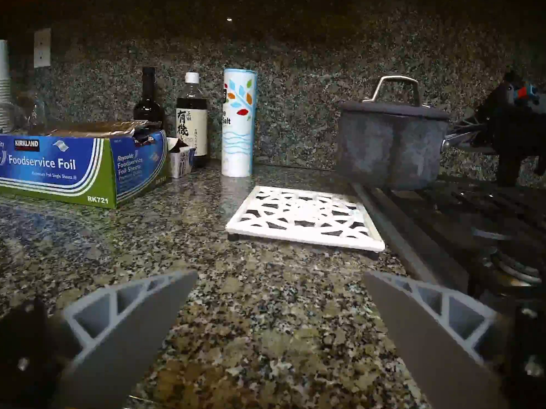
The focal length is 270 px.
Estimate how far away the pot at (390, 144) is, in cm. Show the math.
Real size ≈ 13.3 cm
Opposite edges: (339, 125), (444, 137)
Size in the image = √((444 − 339)² + (137 − 125)²) = 106 px
Distance = focal length × real size ÷ size in the image = 270 × 13.3 ÷ 106 = 33.9 cm
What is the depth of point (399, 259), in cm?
28.9
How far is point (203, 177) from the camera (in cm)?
53.3
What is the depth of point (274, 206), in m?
0.365
